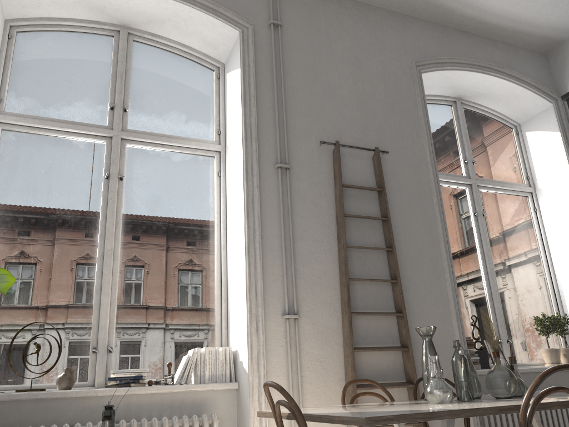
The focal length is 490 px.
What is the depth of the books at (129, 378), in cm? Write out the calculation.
Endpoints: (107, 379), (145, 377)
Physical span ≈ 25.2 cm
Span in pixels = √((145 - 107)² + (379 - 377)²) = 38 px
Distance from the camera = focal length · physical span / span in pixels = 490 · 25.2 / 38 = 324.9 cm
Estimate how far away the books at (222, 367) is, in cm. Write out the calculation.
Endpoints: (221, 347), (223, 382)
Physical span ≈ 25.7 cm
Span in pixels = √((223 - 221)² + (382 - 347)²) = 35 px
Distance from the camera = focal length · physical span / span in pixels = 490 · 25.7 / 35 = 359.8 cm
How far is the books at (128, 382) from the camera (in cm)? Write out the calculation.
Endpoints: (107, 381), (145, 381)
Physical span ≈ 25.1 cm
Span in pixels = 145 - 107 = 38 px
Distance from the camera = focal length · physical span / span in pixels = 490 · 25.1 / 38 = 323.7 cm
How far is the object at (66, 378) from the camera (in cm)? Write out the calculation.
Endpoints: (66, 367), (66, 389)
Physical span ≈ 14.1 cm
Span in pixels = 389 - 367 = 22 px
Distance from the camera = focal length · physical span / span in pixels = 490 · 14.1 / 22 = 314.0 cm
